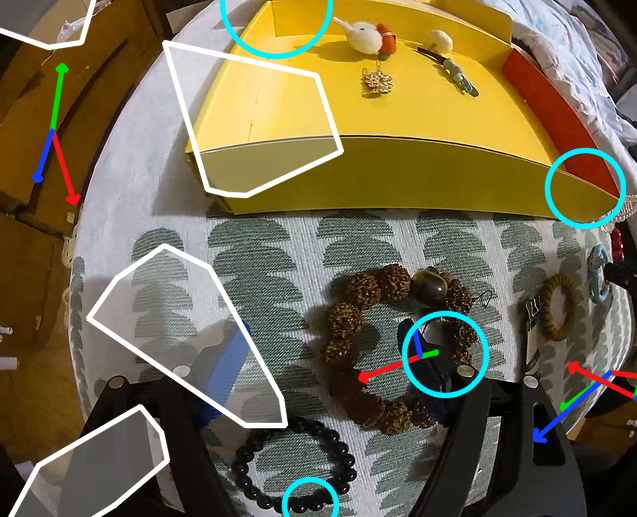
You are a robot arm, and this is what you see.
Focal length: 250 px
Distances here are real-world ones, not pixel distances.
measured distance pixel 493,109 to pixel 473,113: 0.038 metres.
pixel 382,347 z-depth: 0.125 metres.
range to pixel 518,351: 0.124 metres.
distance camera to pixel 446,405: 0.061 metres.
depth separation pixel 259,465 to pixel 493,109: 0.062 metres.
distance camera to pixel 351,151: 0.087 metres.
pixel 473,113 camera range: 0.154 metres.
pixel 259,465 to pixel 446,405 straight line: 0.106 metres.
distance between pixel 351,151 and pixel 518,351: 0.171 metres.
